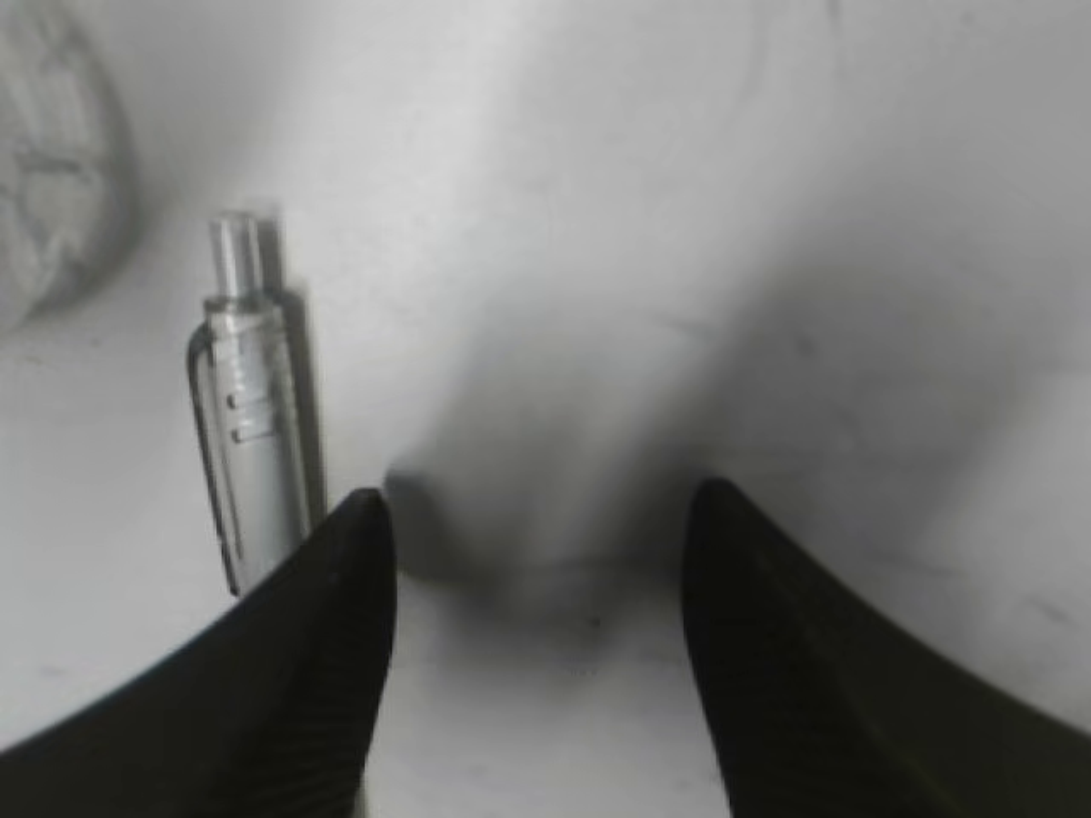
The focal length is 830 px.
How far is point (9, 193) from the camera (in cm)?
9.6
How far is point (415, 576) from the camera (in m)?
0.12
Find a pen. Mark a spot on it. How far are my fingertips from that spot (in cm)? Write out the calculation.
Where the fingertips would meet: at (541, 552), depth ≈ 12.1 cm
Pen: at (241, 357), depth ≈ 10.9 cm
Forward = object depth - fingertip depth = 10.9 - 12.1 = -1.2 cm
Right of the fingertips ≈ -3.9 cm
Down from the fingertips ≈ -2.8 cm
Total distance = sqrt(forward^2 + right^2 + down^2) = sqrt((-1.2)^2 + (-3.9)^2 + (-2.8)^2) = 4.9 cm
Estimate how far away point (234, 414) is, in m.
0.11
